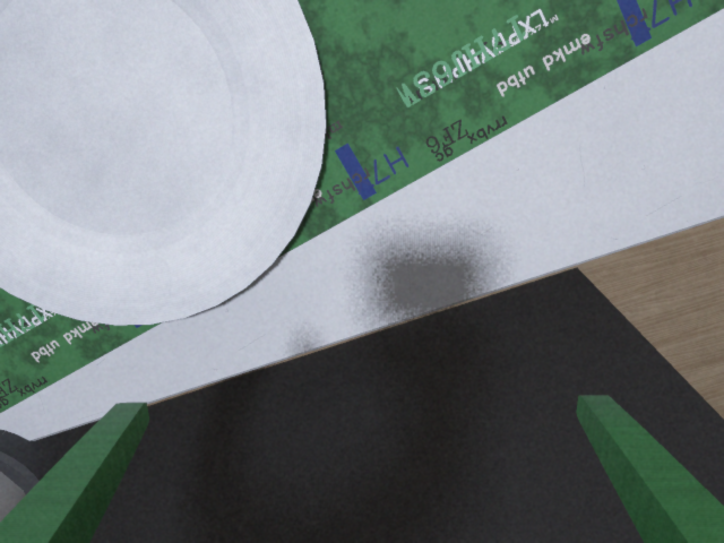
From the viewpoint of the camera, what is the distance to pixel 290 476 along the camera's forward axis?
2.855 feet

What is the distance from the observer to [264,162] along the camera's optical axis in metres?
0.300

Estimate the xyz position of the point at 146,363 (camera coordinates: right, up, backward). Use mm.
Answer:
(-126, -54, -352)

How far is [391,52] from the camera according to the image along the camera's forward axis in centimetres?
29.2

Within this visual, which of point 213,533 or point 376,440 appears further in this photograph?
point 376,440

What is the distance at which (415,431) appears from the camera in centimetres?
86.2

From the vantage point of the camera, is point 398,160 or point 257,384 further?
point 257,384

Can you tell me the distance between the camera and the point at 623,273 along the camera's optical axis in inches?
46.50

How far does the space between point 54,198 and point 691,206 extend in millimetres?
333

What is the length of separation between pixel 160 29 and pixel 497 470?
24.47 inches

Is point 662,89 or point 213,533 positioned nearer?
point 662,89

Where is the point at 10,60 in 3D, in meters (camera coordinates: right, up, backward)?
(-0.173, 0.104, -0.295)

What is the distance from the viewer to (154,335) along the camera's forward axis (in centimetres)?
34.5

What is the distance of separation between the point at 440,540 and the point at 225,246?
1.591 feet

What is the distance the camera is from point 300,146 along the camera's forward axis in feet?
0.965

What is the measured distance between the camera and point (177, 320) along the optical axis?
13.46 inches

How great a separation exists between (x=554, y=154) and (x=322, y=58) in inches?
4.95

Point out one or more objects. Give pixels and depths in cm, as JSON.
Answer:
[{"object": "plate", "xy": [152, 151], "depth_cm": 30.7}]
